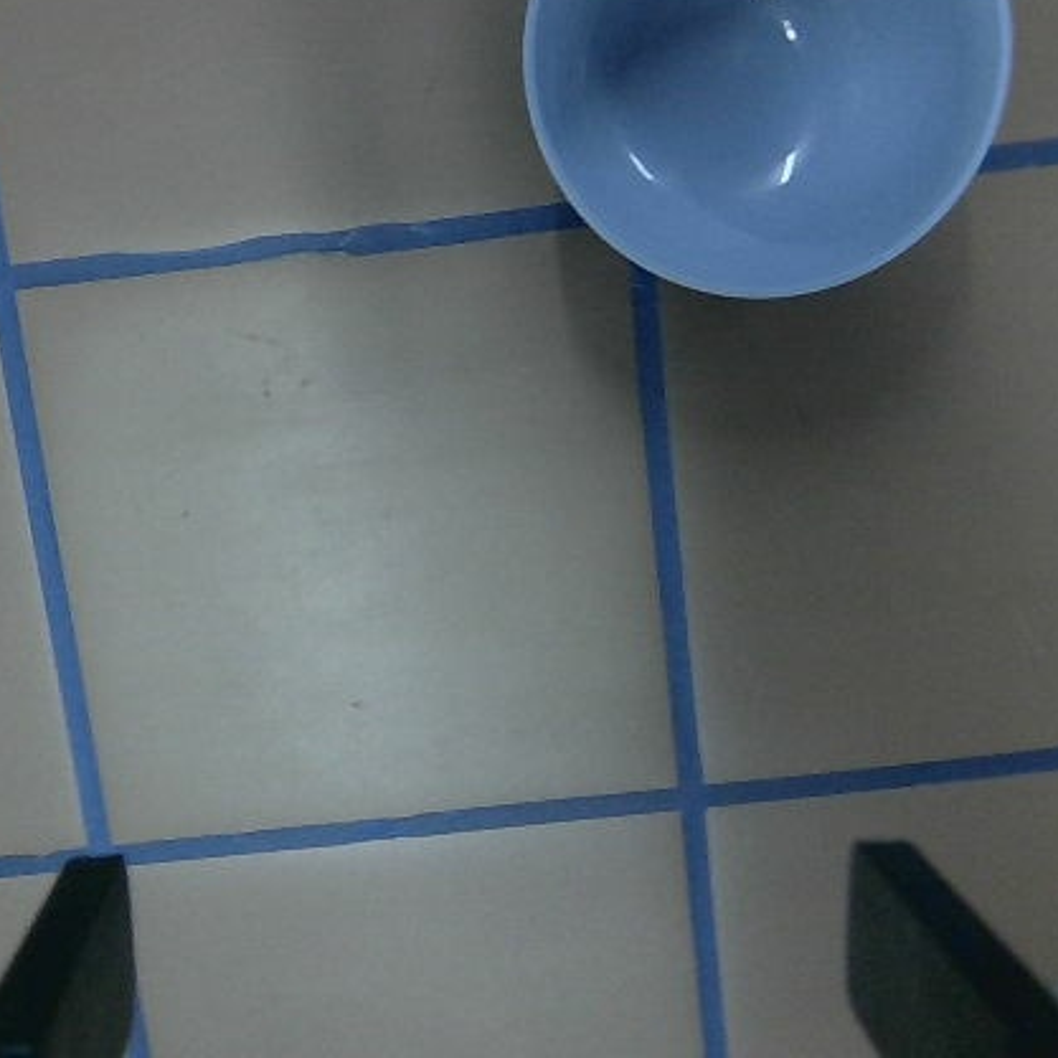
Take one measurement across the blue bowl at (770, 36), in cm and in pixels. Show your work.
Real size ≈ 14.9 cm
Opposite edges: (526, 68), (1008, 68)
Apparent size = 1008 - 526 = 482 px
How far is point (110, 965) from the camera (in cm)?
13.6
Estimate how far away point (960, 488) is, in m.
0.45
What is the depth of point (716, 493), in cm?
45.5
